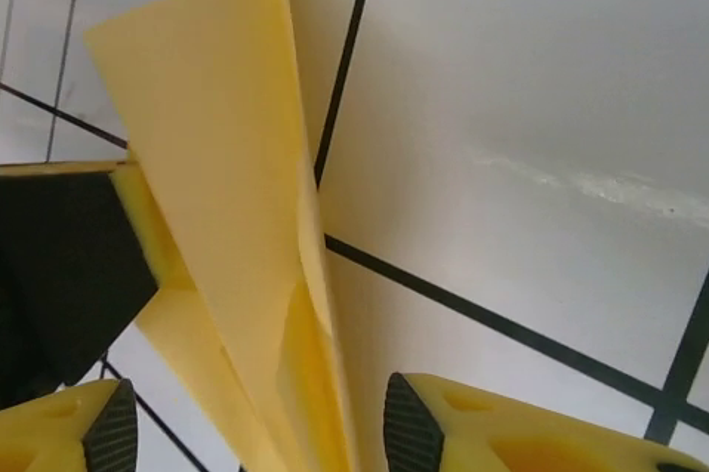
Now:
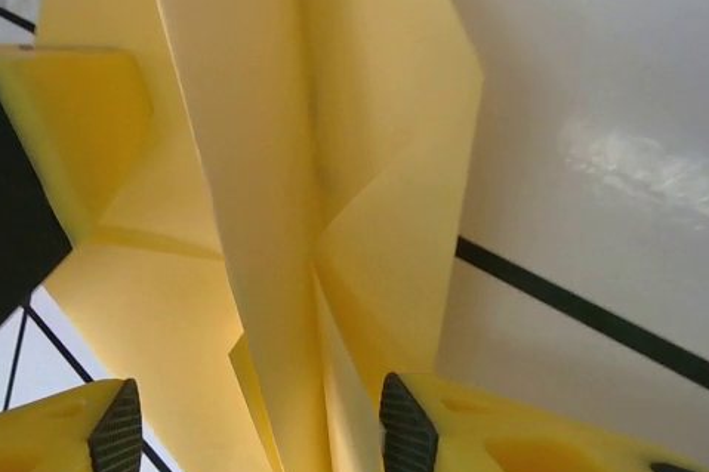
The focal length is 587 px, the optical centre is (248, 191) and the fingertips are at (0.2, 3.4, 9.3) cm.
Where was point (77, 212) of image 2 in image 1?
[161, 266]
